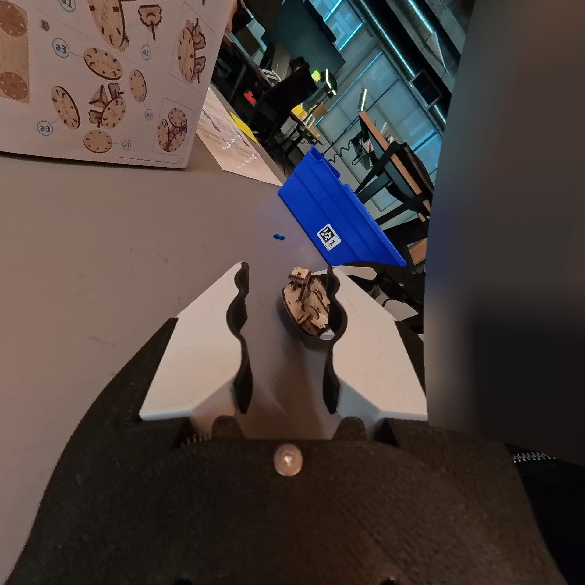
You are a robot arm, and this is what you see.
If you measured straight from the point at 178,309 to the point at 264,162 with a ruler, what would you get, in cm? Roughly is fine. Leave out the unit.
48
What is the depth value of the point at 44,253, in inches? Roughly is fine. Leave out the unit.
5
